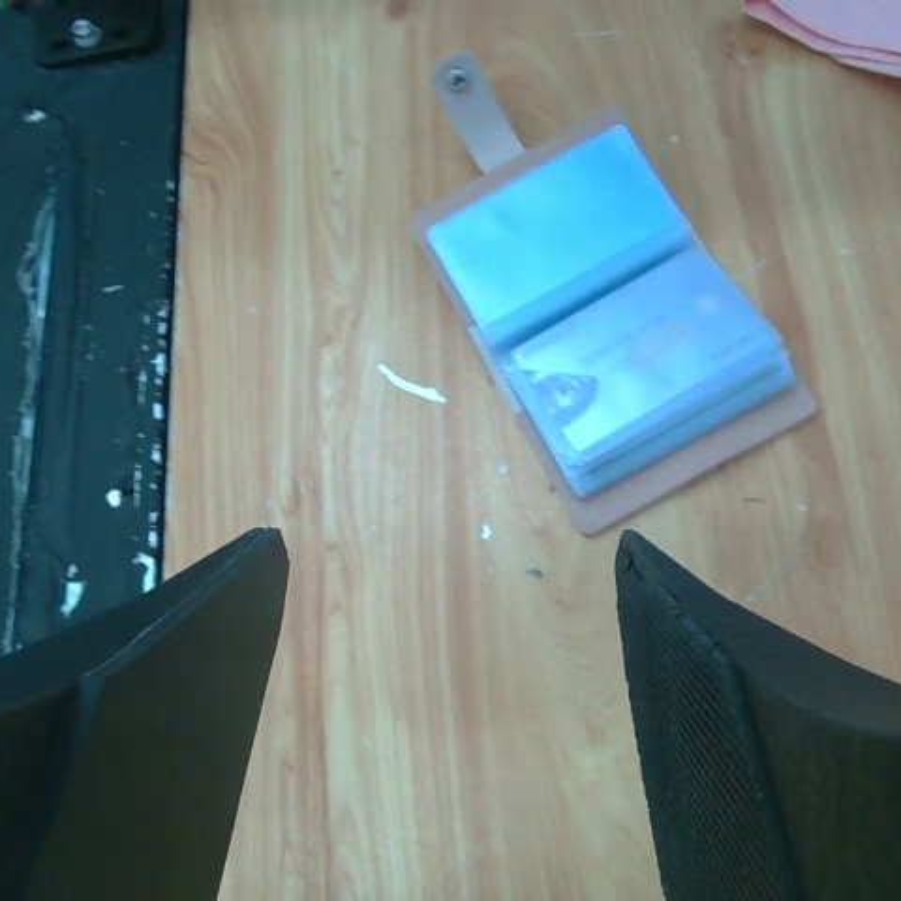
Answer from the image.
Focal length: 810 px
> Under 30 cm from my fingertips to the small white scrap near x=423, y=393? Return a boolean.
true
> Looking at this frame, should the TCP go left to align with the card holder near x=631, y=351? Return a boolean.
false
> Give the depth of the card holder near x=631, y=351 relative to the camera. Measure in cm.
31.4
